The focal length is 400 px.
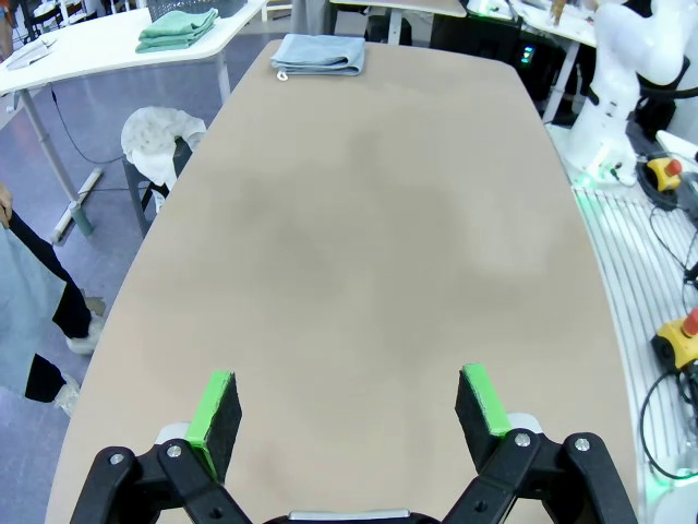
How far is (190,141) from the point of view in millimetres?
1350

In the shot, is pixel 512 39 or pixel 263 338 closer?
pixel 263 338

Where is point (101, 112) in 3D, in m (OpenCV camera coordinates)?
(-1.737, -1.109, 2.270)

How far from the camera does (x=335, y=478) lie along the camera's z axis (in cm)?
31.3

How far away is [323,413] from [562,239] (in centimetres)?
38.8

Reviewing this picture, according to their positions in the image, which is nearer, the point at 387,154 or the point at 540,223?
the point at 540,223

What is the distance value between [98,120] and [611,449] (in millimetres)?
3002

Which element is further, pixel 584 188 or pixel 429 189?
pixel 584 188

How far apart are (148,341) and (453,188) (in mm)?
437

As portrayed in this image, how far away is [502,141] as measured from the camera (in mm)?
619

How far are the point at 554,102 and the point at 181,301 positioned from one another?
2.266 meters

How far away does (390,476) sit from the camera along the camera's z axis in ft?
1.034

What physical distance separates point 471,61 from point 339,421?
84.0 cm

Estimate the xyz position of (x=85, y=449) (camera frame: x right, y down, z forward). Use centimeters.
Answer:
(-26.1, 17.9, 30.5)

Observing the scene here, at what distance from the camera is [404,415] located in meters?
0.349

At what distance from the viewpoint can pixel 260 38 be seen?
299.8 cm

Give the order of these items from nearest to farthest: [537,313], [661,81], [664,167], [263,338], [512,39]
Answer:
[263,338], [537,313], [661,81], [664,167], [512,39]

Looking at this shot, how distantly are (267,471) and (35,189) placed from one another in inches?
95.49

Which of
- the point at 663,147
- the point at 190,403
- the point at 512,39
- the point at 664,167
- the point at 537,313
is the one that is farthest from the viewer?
the point at 512,39

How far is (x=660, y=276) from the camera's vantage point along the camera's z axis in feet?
2.091

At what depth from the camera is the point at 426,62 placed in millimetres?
789

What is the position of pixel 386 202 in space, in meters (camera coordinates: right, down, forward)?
(0.052, -0.088, 0.514)

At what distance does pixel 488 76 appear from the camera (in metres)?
0.770
